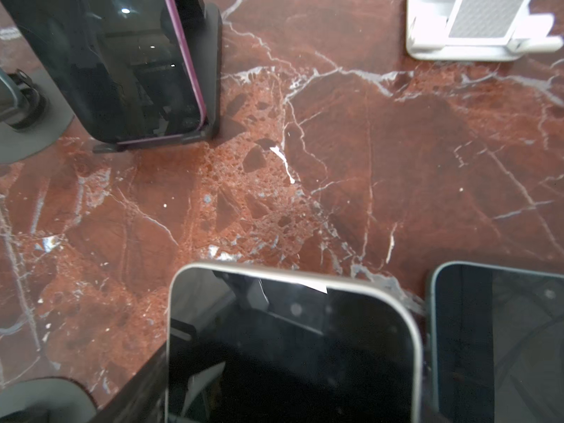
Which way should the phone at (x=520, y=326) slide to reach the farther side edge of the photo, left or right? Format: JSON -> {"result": "left"}
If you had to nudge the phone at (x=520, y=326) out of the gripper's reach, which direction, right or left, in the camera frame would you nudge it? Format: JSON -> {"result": "right"}
